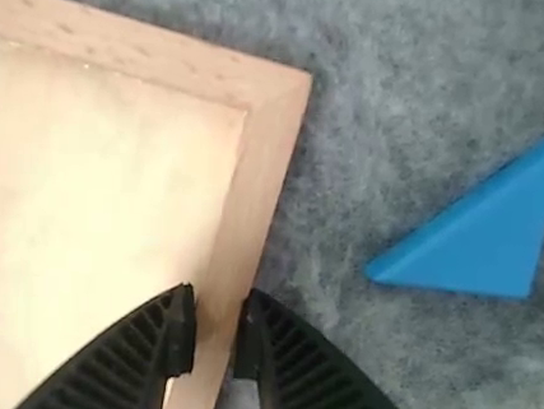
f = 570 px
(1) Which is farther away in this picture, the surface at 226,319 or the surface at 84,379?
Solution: The surface at 226,319
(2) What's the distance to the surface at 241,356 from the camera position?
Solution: About 11.4 cm
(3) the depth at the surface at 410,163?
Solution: About 12.8 cm
